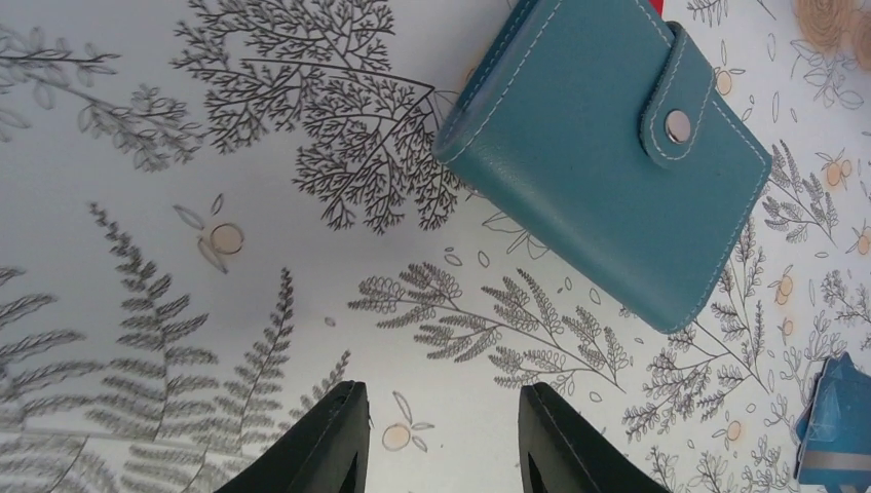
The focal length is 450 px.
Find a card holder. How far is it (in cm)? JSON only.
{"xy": [594, 136], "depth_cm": 12.0}
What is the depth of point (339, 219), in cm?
11.8
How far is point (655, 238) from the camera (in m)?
0.134
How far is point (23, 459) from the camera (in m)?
0.095
